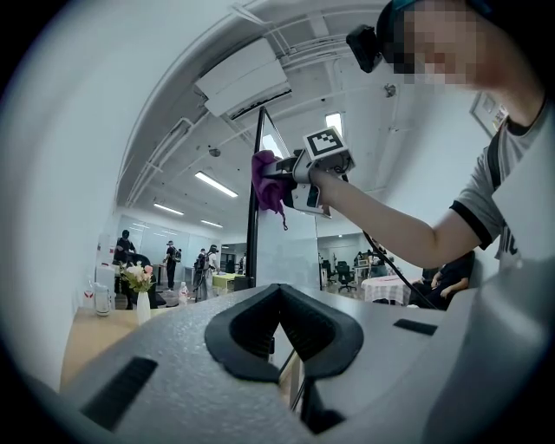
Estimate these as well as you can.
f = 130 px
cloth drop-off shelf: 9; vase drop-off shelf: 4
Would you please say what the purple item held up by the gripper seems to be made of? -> It seems to be made of soft fabric.
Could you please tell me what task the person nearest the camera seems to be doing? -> Wiping a panel with a cloth
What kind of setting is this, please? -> It is a large indoor room with white walls, ceiling lights and several people working in the background.
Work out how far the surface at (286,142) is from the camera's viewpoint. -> Roughly 243 cm.
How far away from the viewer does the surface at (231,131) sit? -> Roughly 217 cm.
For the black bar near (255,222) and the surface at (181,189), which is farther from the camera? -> The surface at (181,189).
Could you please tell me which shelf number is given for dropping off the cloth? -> The cloth should go to shelf 9.
